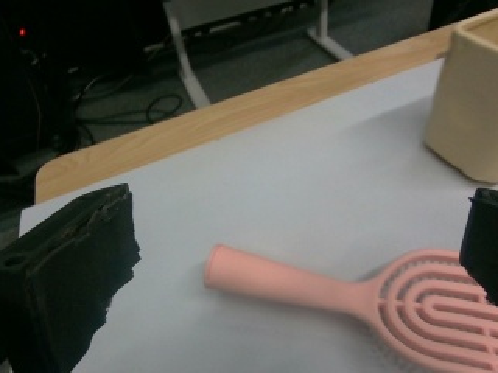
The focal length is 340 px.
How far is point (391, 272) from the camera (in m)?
0.208
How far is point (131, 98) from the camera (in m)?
1.616
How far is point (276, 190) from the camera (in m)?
0.302
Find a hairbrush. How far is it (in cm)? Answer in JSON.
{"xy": [420, 303], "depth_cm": 19.2}
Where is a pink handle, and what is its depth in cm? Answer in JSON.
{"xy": [241, 274], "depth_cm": 21.4}
